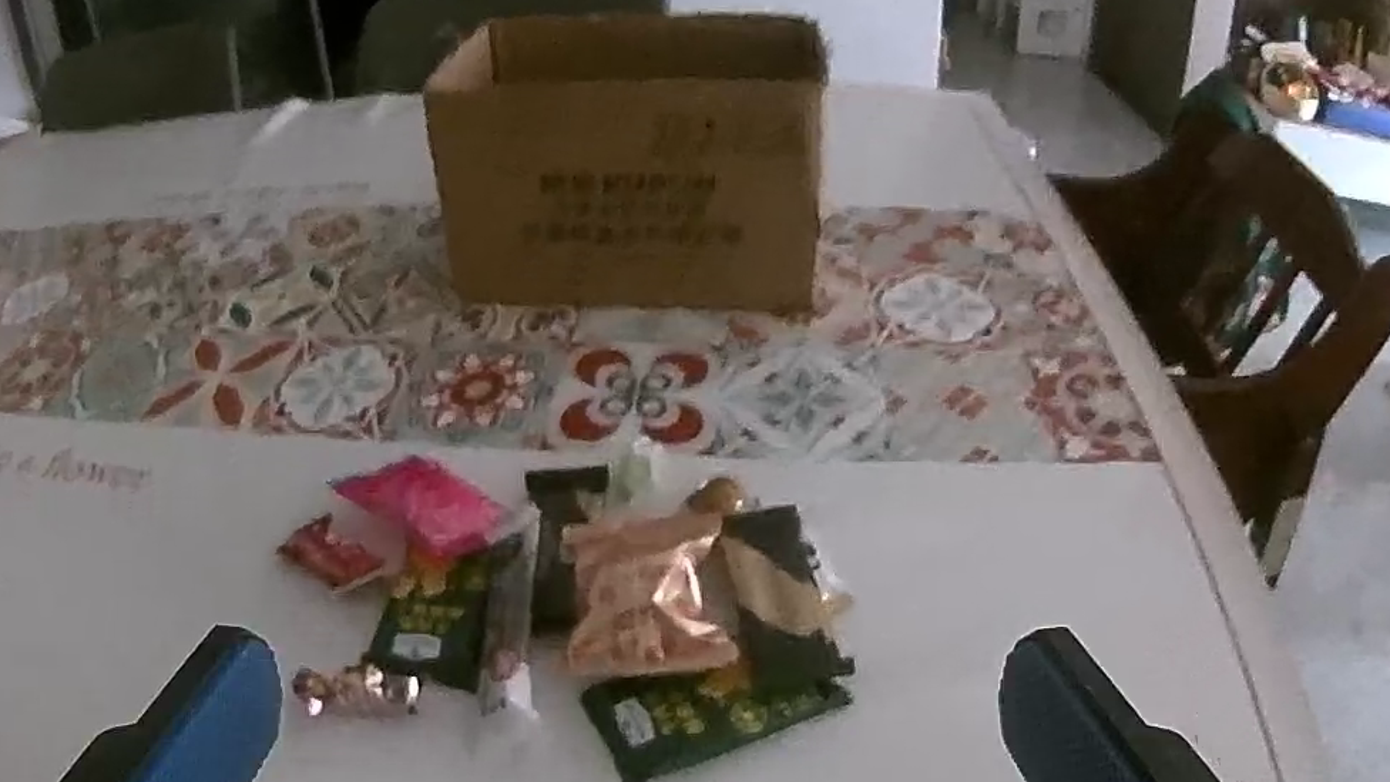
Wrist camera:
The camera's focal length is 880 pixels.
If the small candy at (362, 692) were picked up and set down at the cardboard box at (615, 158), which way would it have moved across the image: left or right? Right
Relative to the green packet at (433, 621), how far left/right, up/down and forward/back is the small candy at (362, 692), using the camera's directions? Left by 2.3 cm; down by 2.2 cm; back by 3.1 cm
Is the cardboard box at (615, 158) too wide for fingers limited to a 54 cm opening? No
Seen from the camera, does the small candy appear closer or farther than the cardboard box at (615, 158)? Closer
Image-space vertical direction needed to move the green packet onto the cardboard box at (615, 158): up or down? Up
